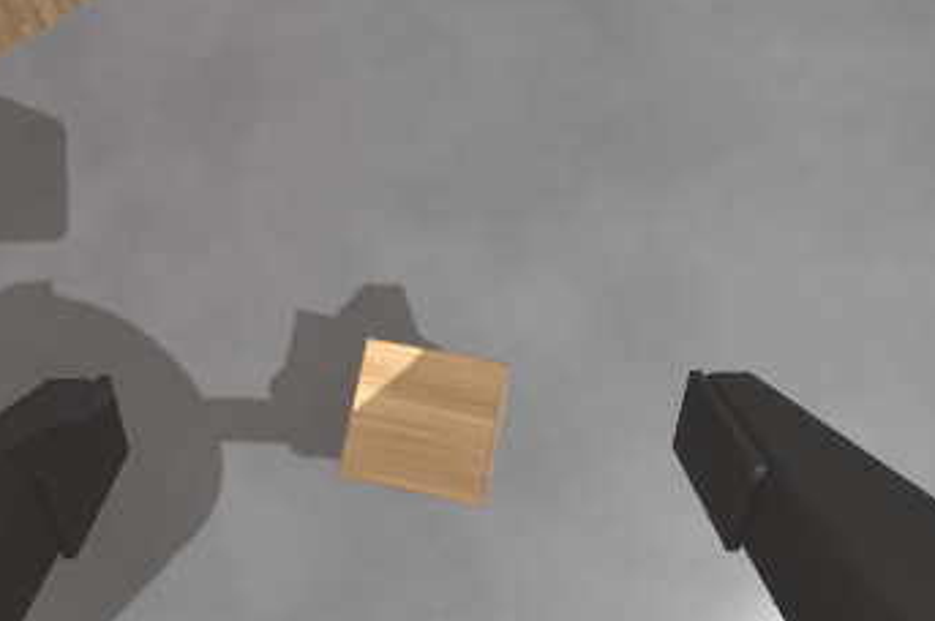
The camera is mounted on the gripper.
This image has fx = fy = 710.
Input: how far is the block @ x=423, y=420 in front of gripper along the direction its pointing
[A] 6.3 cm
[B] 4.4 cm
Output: B
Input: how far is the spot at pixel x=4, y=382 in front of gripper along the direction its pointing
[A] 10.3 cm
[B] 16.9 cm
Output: A
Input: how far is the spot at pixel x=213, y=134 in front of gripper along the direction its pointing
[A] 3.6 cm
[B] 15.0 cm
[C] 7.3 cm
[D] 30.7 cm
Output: B
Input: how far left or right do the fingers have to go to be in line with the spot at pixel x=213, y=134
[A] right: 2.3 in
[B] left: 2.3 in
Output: B
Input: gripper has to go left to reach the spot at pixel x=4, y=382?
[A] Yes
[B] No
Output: A
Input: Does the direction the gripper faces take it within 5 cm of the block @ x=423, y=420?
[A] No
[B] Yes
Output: B
